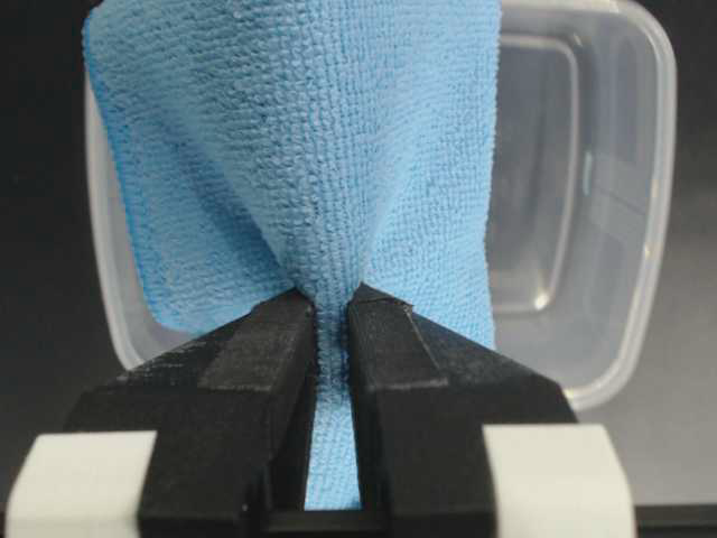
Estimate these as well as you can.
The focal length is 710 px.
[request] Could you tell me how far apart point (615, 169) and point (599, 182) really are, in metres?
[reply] The distance is about 0.010 m.
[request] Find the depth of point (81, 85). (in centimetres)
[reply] 29.7 cm.
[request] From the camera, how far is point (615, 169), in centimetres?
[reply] Roughly 28.5 cm from the viewpoint.
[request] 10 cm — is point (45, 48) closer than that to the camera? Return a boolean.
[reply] false
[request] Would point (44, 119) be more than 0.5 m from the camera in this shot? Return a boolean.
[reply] false
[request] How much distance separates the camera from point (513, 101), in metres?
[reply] 0.300 m or so.
